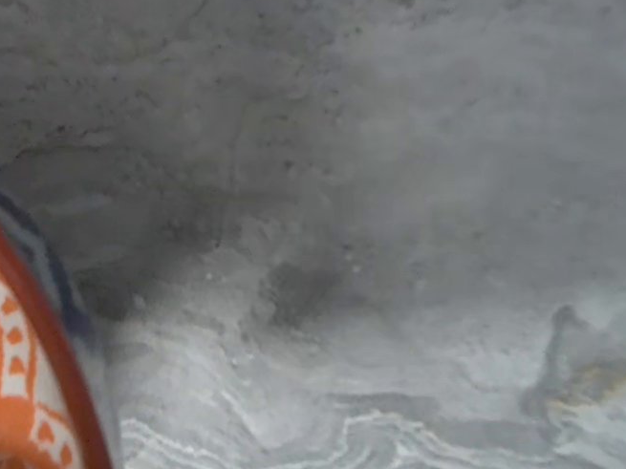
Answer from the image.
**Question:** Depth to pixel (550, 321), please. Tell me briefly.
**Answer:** Pixel (550, 321) lies at roughly 12.6 centimetres from the camera.

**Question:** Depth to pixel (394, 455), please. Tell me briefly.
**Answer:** Pixel (394, 455) lies at roughly 13.1 centimetres from the camera.

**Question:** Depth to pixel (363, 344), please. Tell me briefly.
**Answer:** Pixel (363, 344) lies at roughly 12.6 centimetres from the camera.

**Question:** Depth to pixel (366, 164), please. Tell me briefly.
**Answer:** Pixel (366, 164) lies at roughly 12.0 centimetres from the camera.

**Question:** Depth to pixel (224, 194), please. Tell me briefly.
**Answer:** Pixel (224, 194) lies at roughly 12.0 centimetres from the camera.

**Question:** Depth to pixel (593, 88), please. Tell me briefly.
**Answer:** Pixel (593, 88) lies at roughly 11.9 centimetres from the camera.

